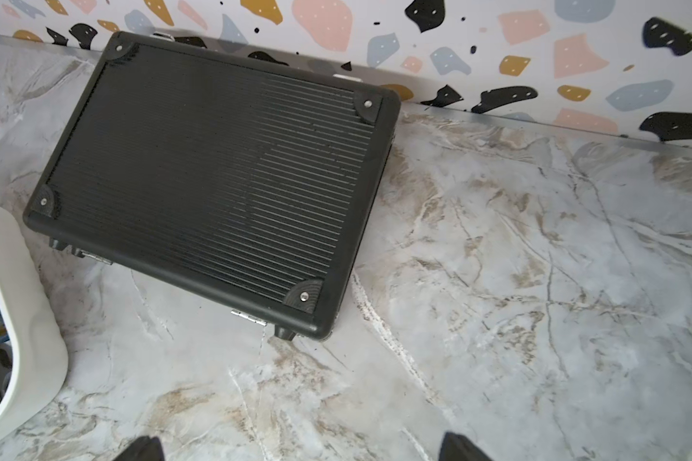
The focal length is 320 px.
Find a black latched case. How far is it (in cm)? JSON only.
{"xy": [211, 176], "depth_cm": 27.4}
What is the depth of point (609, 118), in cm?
30.2
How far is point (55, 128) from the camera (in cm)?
38.7
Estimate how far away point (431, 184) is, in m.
0.311
